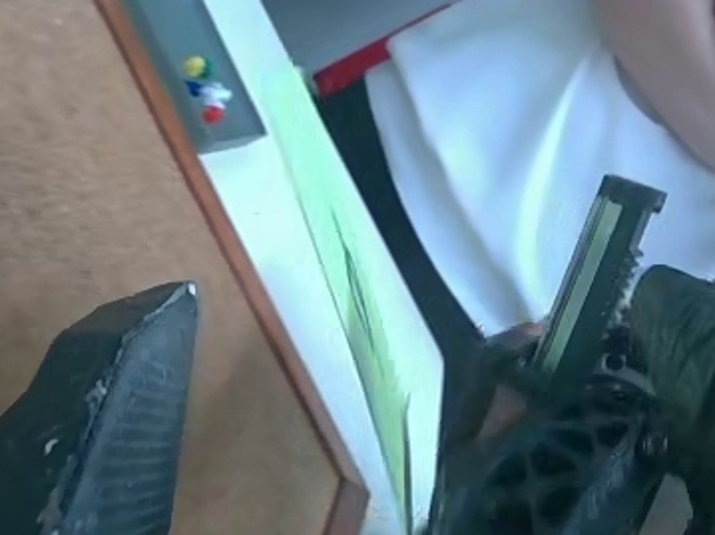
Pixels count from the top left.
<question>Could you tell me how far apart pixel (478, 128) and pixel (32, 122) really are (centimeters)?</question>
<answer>The Euclidean distance from pixel (478, 128) to pixel (32, 122) measures 53.9 centimeters.</answer>
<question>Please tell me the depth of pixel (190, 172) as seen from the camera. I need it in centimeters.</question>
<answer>The camera sees pixel (190, 172) at a depth of 30.3 centimeters.</answer>
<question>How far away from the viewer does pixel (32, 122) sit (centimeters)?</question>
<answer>Pixel (32, 122) lies at roughly 21.5 centimeters from the camera.</answer>
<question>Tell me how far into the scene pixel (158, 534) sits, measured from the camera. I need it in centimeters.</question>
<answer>Relative to the camera, pixel (158, 534) sits at a depth of 8.8 centimeters.</answer>
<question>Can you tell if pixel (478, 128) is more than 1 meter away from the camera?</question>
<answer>No</answer>
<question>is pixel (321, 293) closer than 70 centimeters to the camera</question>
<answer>Yes</answer>
